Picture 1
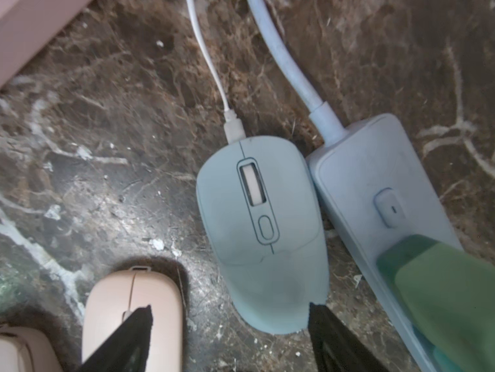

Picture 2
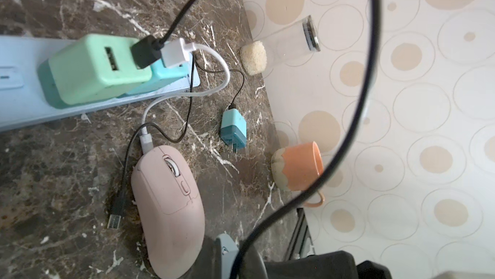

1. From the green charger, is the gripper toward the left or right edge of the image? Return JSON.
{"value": "right"}
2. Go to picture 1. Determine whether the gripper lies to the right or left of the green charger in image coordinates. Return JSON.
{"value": "left"}
